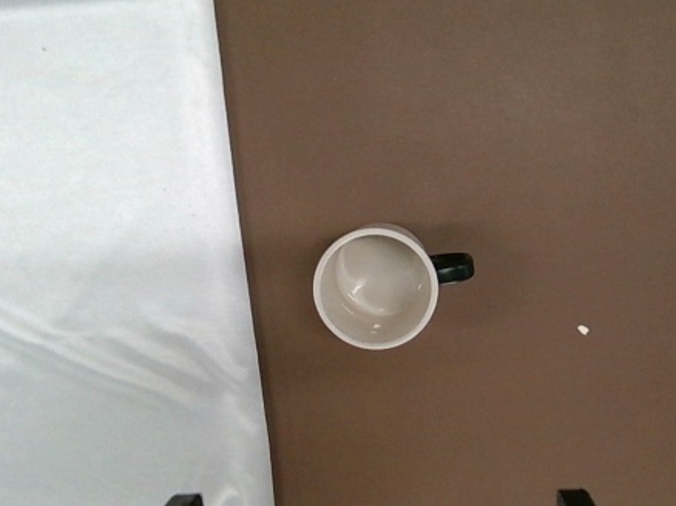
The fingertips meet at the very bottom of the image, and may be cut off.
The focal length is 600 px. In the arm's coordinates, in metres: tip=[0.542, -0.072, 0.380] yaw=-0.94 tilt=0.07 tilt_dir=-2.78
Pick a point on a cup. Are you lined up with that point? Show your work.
Cup: at (375, 287)
Spot straight below the gripper: (413, 272)
Error right in the picture: about -0.034 m
Error up in the picture: about -0.014 m
Picture right, in the arm's axes = (cos(yaw), sin(yaw)) = (cos(-0.94), sin(-0.94)) = (0.590, -0.808)
Picture up, in the arm's axes = (-sin(yaw), cos(yaw)) = (0.808, 0.590)
Move = error right * picture right + error up * picture up = -0.034 * (0.590, -0.808) + (-0.014) * (0.808, 0.590) = (-0.031, 0.019) m
Target = tip + move = (0.542, -0.072) + (-0.031, 0.019) = (0.511, -0.053) m
Length of the move = sqrt((-0.031)^2 + 0.019^2) = 0.036 m
Lined up (within 0.02 m)? 0.036 >= 0.02, so no
